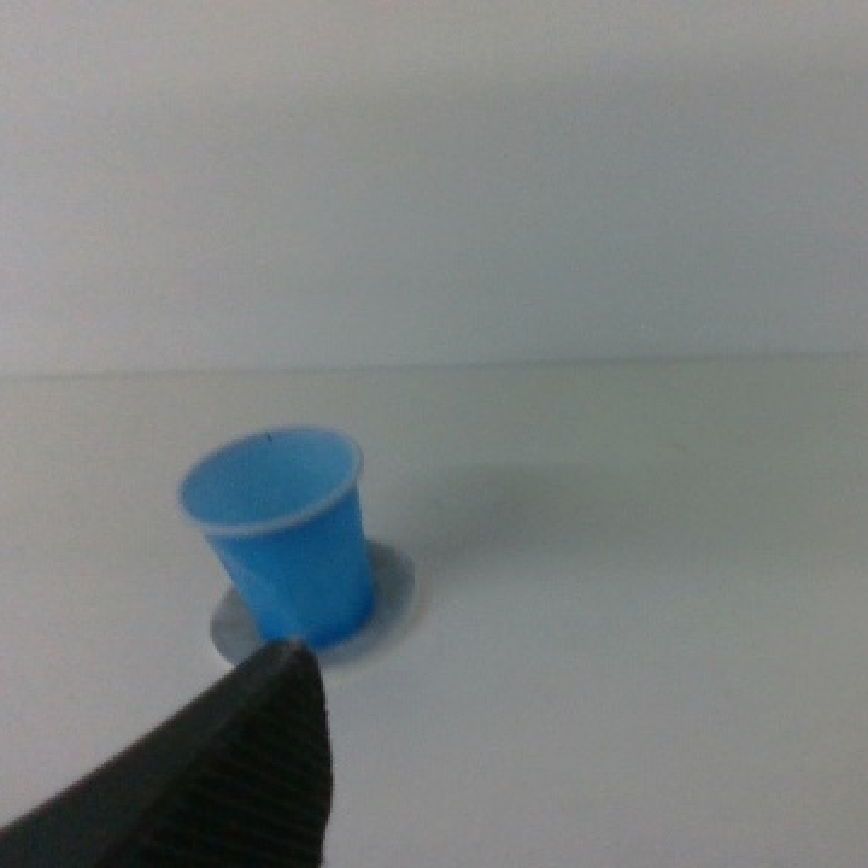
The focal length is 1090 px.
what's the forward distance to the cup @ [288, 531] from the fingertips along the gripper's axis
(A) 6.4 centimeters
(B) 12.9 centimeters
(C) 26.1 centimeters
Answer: C
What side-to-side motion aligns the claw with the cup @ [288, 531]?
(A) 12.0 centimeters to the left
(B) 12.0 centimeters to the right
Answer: A
